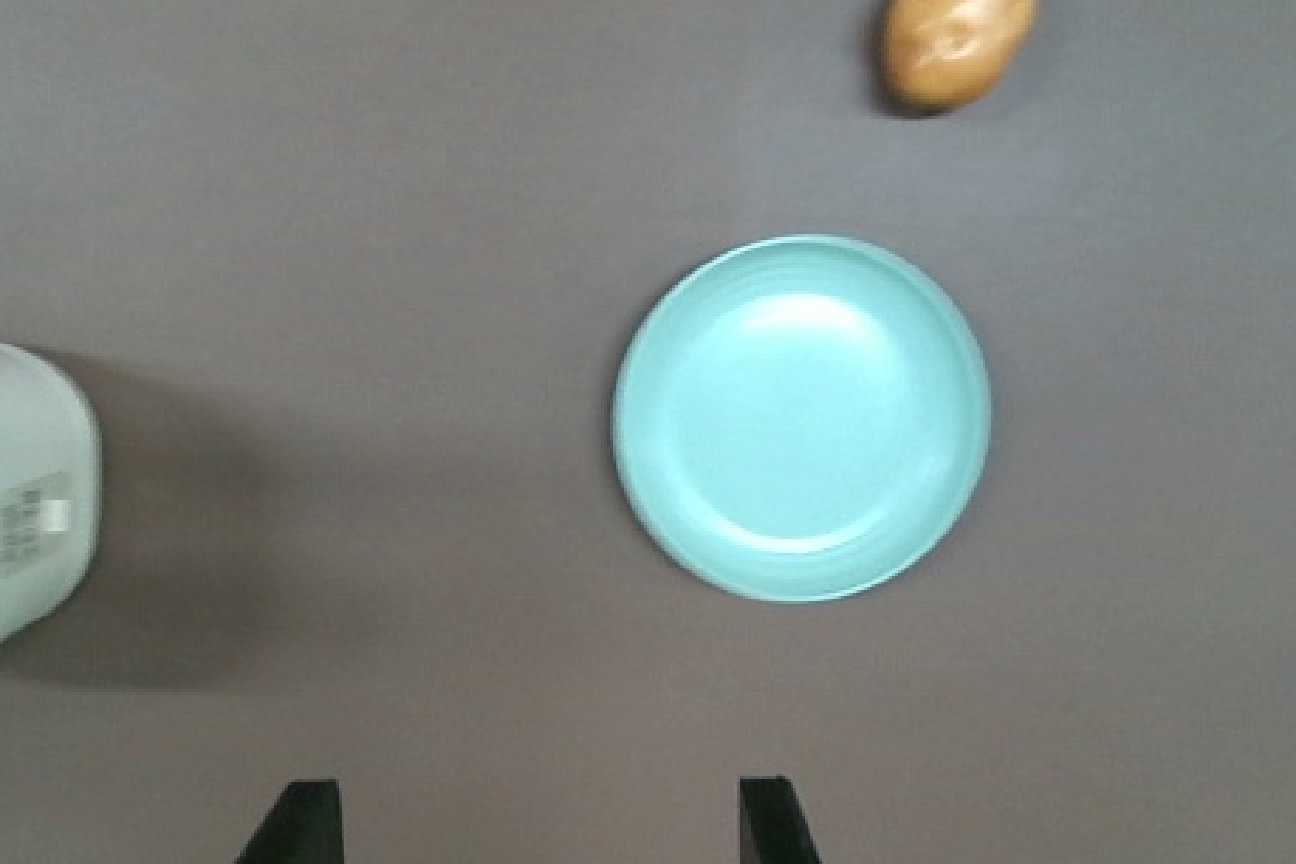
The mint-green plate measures 20cm across.
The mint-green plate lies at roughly 60cm from the camera.
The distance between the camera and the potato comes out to 53cm.
